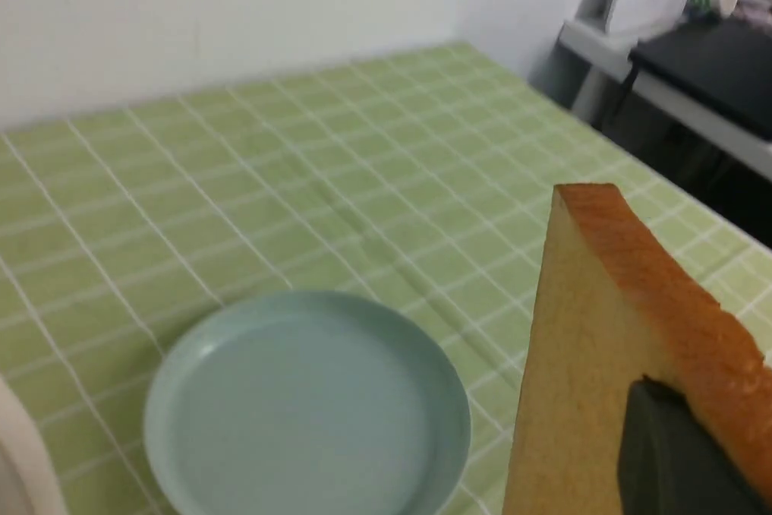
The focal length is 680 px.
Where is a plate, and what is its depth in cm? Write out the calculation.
Pixel: (308, 404)
Edges: (146, 406), (468, 406)
Size in the image = 468 - 146 = 322 px
Physical size ≈ 19.1 cm
Depth = focal length * physical size / size in the image = 680 * 19.1 / 322 = 40.3 cm
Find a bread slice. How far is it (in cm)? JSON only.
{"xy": [629, 322], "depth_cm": 11.2}
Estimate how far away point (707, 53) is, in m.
0.94
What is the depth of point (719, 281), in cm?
60.3
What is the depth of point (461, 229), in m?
0.60
